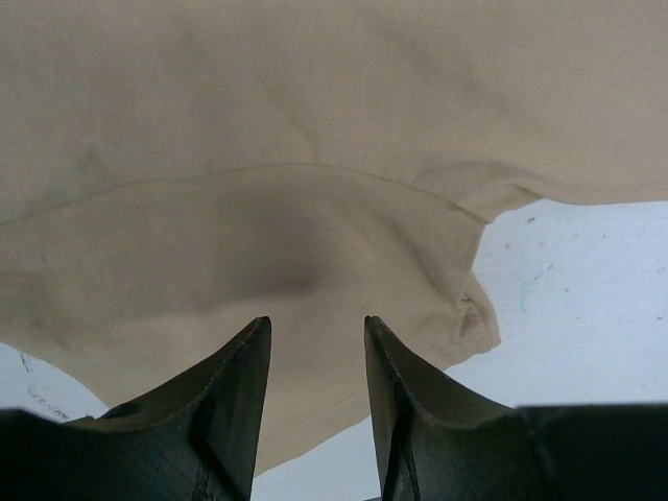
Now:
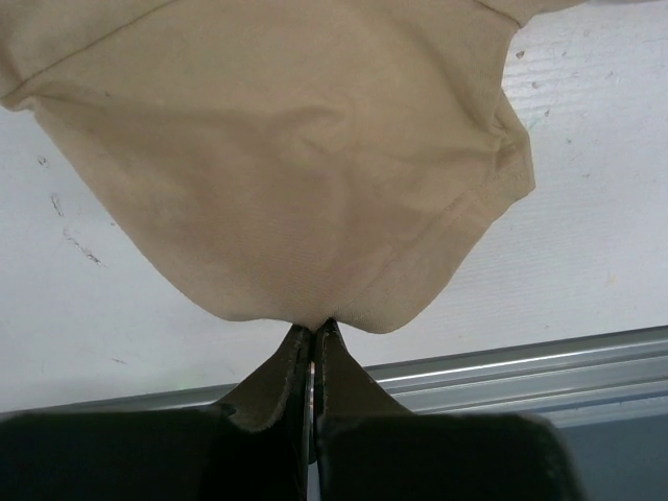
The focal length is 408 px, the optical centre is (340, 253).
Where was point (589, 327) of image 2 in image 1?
hidden
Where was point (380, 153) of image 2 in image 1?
[398, 306]
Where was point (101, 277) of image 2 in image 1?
hidden
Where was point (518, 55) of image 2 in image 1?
[529, 221]
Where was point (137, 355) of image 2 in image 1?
out of view
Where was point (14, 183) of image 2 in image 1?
out of view
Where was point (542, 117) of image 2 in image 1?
[545, 270]
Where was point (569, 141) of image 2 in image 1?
[566, 290]
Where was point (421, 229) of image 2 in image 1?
hidden
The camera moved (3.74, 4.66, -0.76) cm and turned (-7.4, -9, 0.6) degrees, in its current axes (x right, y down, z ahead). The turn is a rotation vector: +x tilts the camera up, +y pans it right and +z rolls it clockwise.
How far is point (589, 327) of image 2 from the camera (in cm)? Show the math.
Match in image 1: hidden, so can't triangulate
Estimated depth ≈ 27.2 cm
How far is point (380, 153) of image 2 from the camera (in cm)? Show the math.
Match in image 1: (398, 306)
Lens distortion: small
Without the rotation = (398, 306) rotated by (7.4, 9, -0.6) degrees = (465, 253)
Parallax in y = 253 − 153 = 100 px
Pixels from centre = 253 − 253 = 0 px
Depth = (focal length × move down − pixels from centre × move ahead) / parallax = (408 × 4.66 − 0 × (-0.76)) / 100 = (1901.28 − 0) / 100 = 1901.28 / 100 = 19.0 cm
